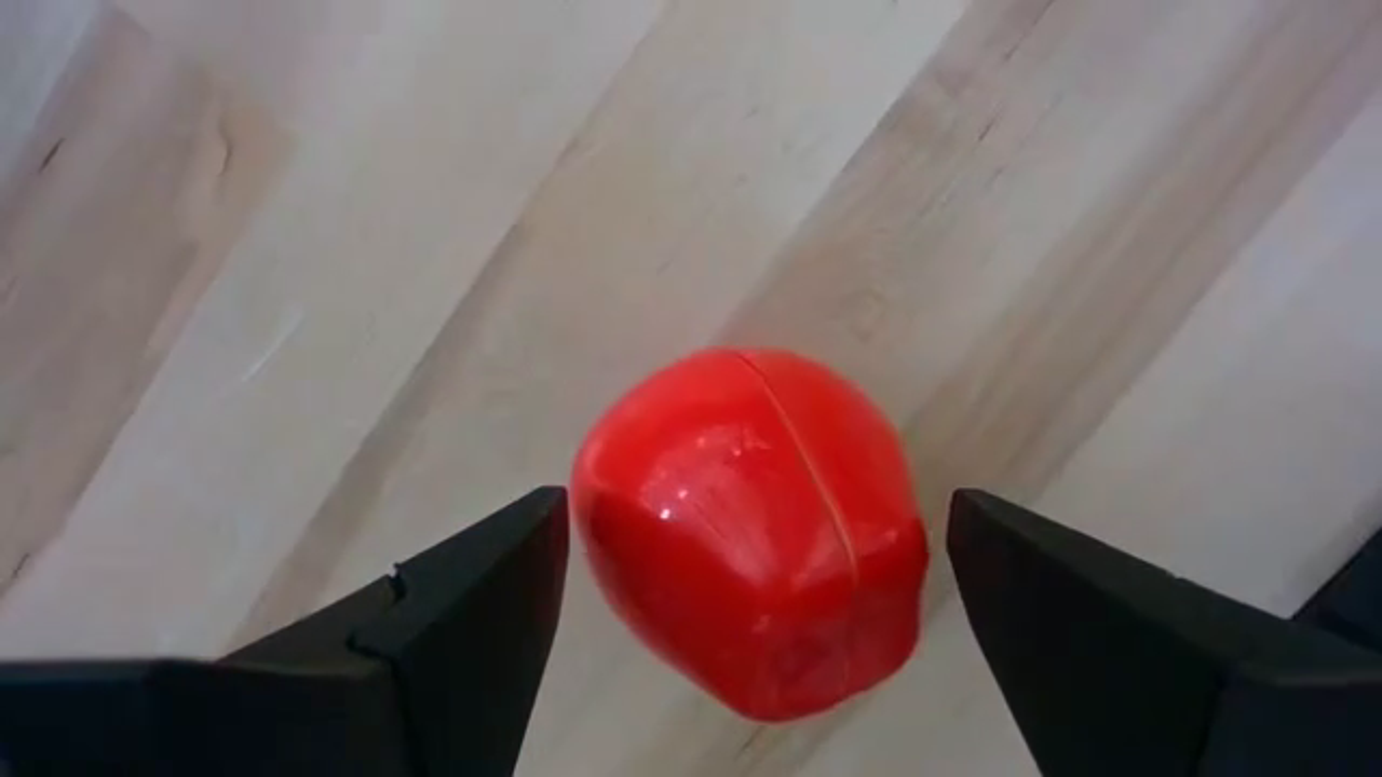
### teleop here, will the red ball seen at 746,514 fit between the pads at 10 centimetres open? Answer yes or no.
Yes

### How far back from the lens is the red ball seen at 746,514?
About 9.6 centimetres.

